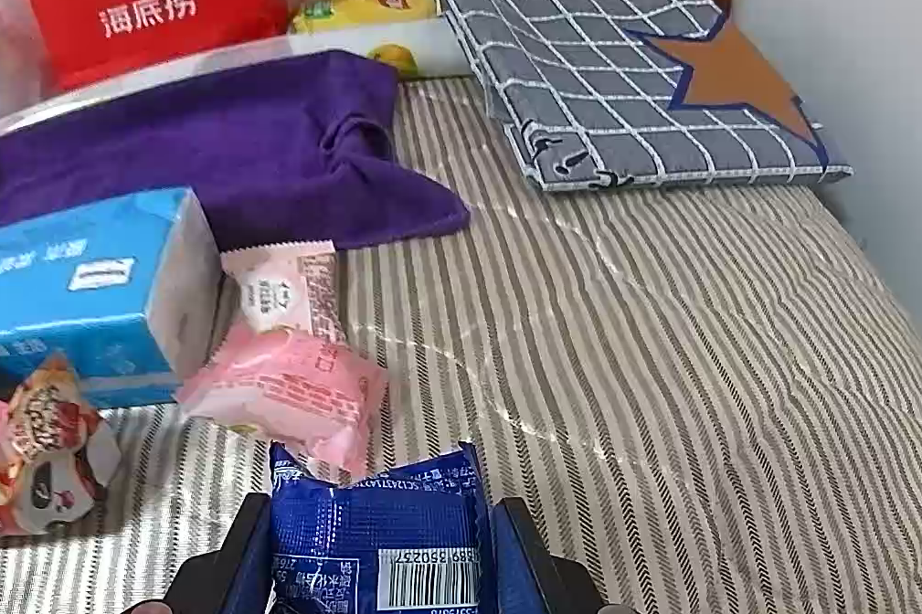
Does the right half of the photo contain less or more of the blue box at 111,283 than the left half?
less
In standard image coordinates, where y grows downward, which of the pink packet at 300,390 or the small dark blue snack packet at 386,564 has the smaller y value?
the pink packet
If a gradient fades the image to black at its bottom edge, which of the small dark blue snack packet at 386,564 or the pink packet at 300,390 would be dimmed more?
the small dark blue snack packet
